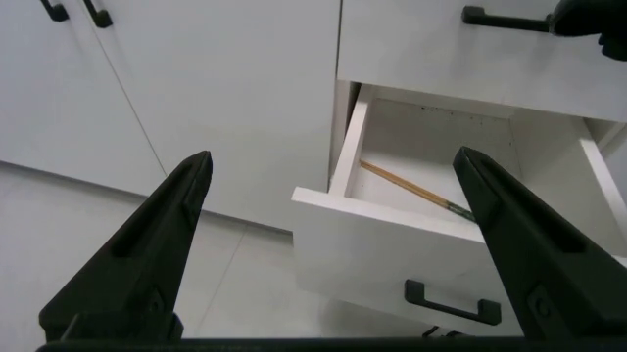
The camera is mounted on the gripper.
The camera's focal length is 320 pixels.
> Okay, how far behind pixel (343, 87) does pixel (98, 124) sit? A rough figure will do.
0.20m
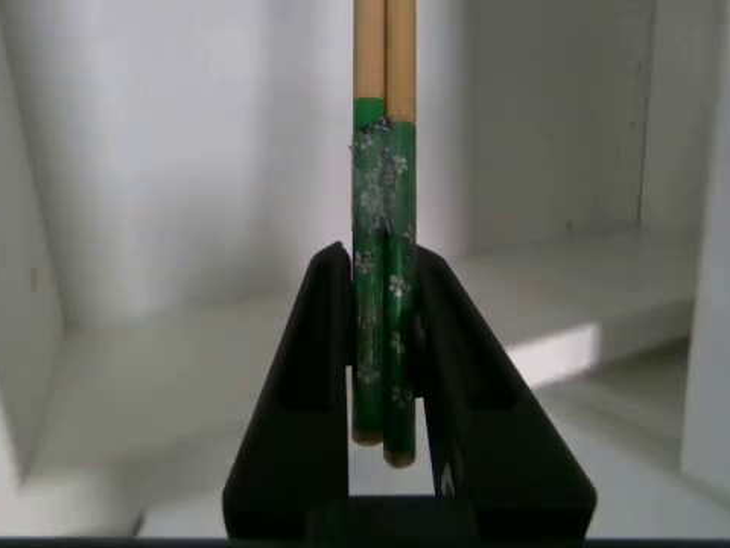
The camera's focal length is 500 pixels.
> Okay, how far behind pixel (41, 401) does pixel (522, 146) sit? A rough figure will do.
0.19m
